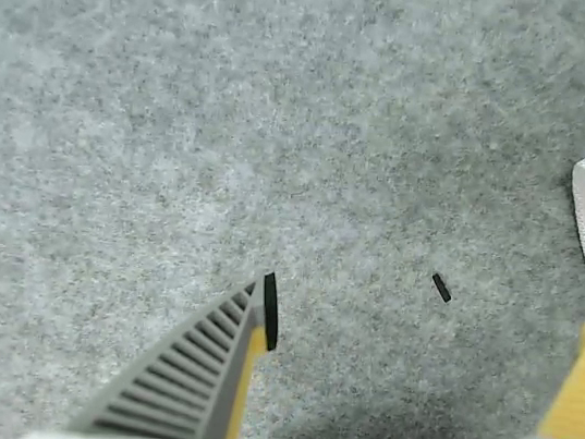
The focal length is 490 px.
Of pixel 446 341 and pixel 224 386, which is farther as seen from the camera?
pixel 446 341

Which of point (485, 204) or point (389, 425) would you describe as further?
point (389, 425)

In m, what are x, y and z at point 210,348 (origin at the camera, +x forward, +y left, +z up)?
(0.098, 0.016, -0.025)

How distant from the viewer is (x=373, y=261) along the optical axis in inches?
7.50

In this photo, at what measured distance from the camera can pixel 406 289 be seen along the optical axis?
195 millimetres

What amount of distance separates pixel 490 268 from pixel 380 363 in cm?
5.9

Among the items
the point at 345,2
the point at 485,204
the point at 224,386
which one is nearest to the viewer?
the point at 224,386

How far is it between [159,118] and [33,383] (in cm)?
12.7

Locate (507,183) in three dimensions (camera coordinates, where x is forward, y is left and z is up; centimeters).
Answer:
(18.0, -7.8, 1.3)

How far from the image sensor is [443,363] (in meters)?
0.207

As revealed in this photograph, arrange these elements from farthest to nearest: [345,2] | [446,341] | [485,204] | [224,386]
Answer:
1. [446,341]
2. [485,204]
3. [345,2]
4. [224,386]

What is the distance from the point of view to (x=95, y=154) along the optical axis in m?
0.177

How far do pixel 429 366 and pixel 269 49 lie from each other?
14.2 cm

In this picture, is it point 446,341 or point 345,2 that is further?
point 446,341

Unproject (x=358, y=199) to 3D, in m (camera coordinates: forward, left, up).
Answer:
(0.182, -0.025, 0.007)

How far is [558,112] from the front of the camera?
172 millimetres

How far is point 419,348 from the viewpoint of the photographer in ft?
0.671

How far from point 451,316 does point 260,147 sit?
102 millimetres

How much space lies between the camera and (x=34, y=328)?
0.201m

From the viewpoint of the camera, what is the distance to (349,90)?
0.169 meters

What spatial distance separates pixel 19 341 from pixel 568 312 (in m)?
0.223

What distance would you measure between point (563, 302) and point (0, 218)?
22.1cm

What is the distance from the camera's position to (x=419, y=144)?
0.175 meters
